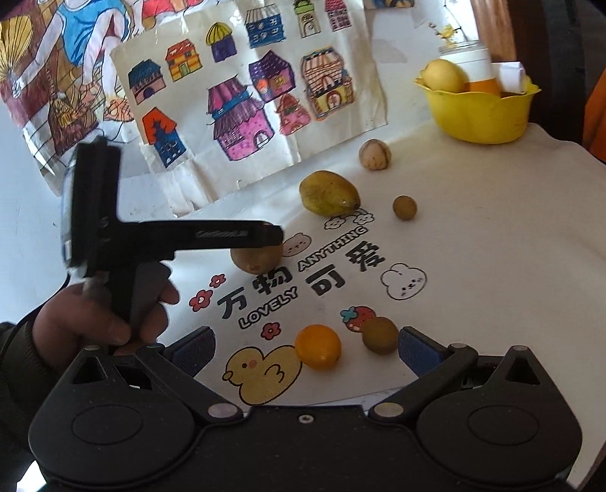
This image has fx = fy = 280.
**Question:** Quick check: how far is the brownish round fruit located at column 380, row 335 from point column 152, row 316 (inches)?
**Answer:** about 7 in

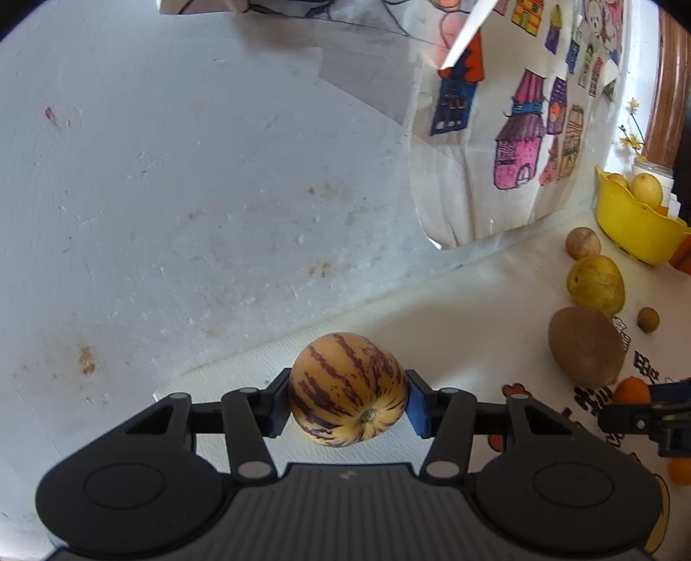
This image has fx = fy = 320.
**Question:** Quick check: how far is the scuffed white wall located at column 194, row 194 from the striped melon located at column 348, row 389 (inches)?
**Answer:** about 4 in

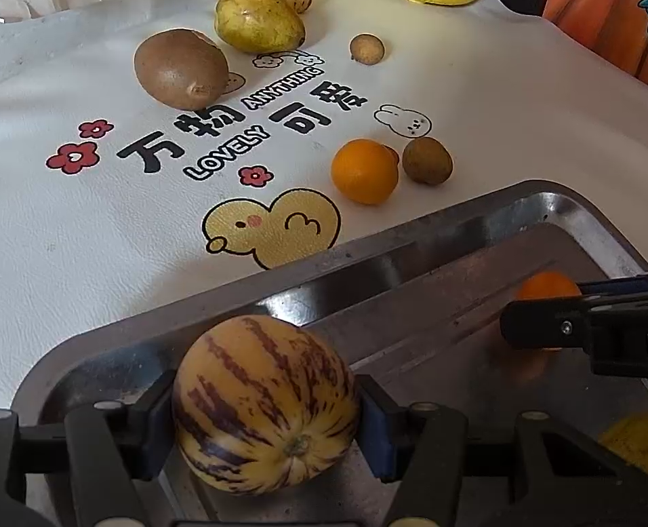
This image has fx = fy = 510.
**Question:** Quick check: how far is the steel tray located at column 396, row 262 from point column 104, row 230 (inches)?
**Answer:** about 5 in

